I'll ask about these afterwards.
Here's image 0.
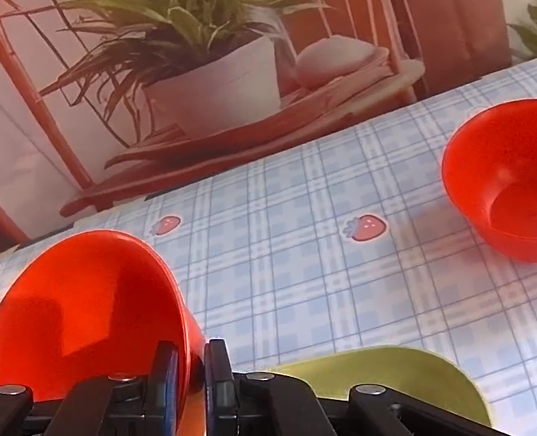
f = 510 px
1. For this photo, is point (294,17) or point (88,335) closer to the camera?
Should be point (88,335).
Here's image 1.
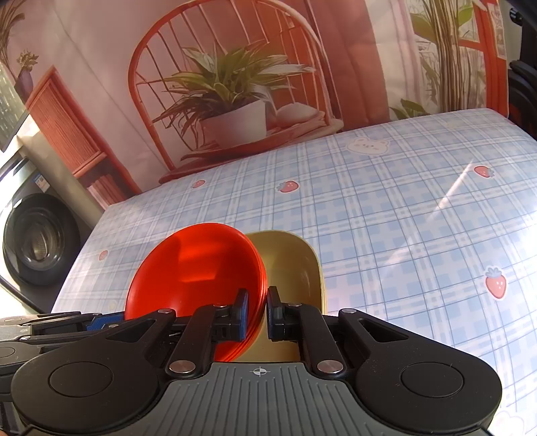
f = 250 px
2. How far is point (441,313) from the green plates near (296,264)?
Somewhere around 13.1 cm.
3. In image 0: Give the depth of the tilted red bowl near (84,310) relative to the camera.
The camera is 18.4 cm from the tilted red bowl near (84,310).
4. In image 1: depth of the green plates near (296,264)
Maybe 20.5 cm.
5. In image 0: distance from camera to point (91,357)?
Its depth is about 18.1 cm.
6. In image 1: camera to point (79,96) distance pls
It's about 40.9 cm away.
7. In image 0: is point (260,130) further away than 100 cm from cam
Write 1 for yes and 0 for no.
0
